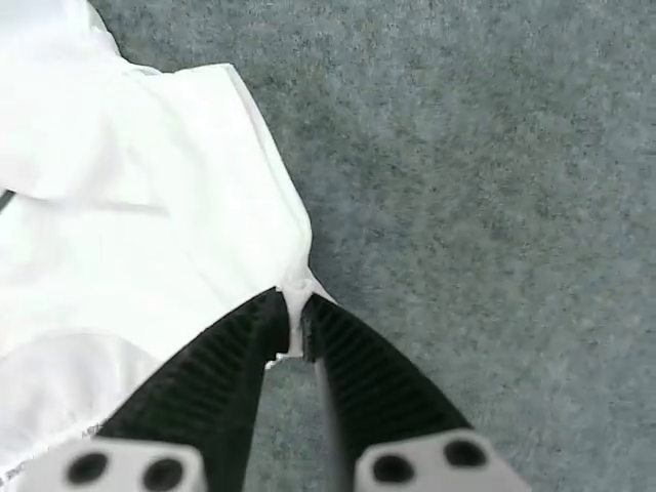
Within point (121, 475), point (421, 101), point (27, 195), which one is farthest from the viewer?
point (421, 101)

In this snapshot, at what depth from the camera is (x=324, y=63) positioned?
8.92 inches

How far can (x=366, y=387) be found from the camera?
0.095 m

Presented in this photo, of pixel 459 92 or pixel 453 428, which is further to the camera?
pixel 459 92

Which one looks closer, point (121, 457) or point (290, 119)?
point (121, 457)

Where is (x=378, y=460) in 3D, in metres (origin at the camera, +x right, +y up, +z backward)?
(0.009, -0.035, -0.075)

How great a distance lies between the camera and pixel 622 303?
27.2cm

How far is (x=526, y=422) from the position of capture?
26.4 centimetres

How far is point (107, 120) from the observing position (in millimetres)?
188

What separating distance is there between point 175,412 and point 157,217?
118mm

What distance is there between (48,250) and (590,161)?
0.900 ft

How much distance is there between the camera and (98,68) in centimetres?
19.1

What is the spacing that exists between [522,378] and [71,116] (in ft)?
0.850

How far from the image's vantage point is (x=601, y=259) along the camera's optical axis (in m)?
0.268

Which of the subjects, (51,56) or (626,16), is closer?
(51,56)

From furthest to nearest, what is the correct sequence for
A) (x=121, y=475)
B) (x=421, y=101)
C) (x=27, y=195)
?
(x=421, y=101) > (x=27, y=195) > (x=121, y=475)

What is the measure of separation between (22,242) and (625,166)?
1.002 ft

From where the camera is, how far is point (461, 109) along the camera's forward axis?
9.59 inches

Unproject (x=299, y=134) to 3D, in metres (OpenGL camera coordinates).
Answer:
(-0.011, 0.052, -0.228)

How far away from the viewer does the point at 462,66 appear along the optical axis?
0.792 ft

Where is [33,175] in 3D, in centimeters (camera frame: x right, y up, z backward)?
(-11.5, 2.6, -18.6)

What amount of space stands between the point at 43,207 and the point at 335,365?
0.495 feet

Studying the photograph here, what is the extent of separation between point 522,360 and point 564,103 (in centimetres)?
14.3
